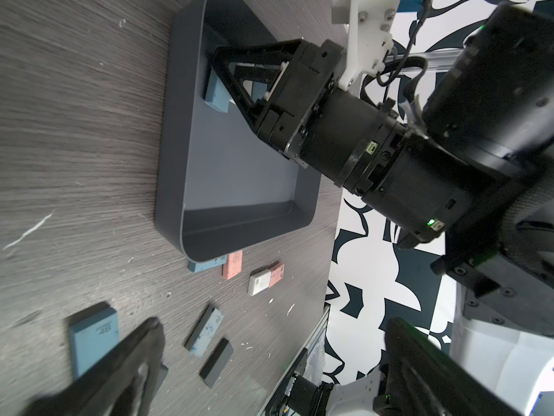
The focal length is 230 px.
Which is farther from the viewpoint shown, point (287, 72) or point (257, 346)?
point (257, 346)

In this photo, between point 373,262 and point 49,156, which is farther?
point 373,262

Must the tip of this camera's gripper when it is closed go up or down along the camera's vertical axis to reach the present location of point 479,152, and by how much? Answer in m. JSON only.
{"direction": "up", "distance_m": 0.071}

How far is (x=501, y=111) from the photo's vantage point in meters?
0.098

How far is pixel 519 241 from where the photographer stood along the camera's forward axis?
119 millimetres

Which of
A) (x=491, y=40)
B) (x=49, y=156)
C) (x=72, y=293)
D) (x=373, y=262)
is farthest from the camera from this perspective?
(x=373, y=262)

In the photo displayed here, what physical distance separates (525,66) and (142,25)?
0.202 m

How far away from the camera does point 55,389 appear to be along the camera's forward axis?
145 millimetres

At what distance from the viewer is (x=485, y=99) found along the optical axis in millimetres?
99

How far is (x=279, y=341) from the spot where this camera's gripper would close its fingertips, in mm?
430

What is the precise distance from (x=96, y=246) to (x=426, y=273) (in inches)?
30.87

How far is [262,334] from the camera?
0.400 meters

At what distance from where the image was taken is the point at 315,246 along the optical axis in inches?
22.76

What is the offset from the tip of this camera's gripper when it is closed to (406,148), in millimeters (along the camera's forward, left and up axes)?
(41, -79, 80)

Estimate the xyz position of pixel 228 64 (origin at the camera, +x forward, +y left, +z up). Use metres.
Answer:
(0.178, 0.038, 0.106)

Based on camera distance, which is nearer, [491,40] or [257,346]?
[491,40]

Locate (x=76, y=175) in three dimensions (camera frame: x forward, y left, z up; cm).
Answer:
(13.2, 11.8, 1.8)

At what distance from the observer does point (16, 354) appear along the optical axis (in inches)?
4.91

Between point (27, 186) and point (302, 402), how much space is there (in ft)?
1.955

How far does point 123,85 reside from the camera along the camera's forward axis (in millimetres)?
144

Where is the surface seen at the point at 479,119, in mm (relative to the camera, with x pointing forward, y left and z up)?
(102, -88, 36)

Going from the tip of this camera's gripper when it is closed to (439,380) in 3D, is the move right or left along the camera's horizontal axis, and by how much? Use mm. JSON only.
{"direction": "right", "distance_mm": 49}

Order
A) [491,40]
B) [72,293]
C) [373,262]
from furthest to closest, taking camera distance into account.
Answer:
[373,262], [72,293], [491,40]

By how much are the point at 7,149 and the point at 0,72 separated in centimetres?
3.2

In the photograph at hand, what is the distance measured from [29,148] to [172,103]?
0.274ft

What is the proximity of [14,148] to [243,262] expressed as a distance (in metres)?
0.237

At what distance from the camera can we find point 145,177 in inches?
6.62
